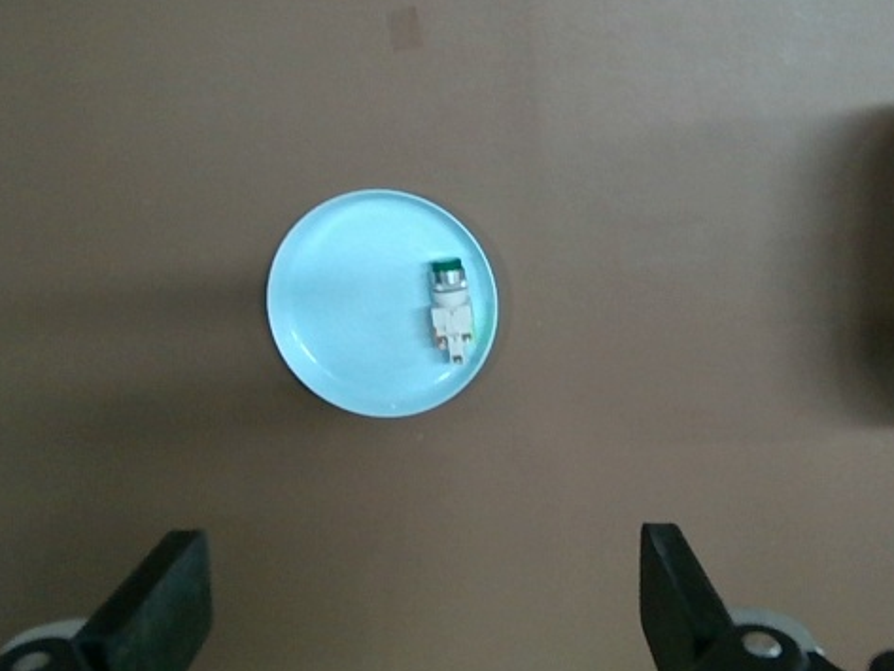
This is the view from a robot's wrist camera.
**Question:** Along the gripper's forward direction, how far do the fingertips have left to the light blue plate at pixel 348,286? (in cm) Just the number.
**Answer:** 43.2

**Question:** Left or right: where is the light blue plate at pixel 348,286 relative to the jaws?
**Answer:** left

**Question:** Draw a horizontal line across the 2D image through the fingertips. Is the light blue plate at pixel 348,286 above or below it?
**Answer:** above

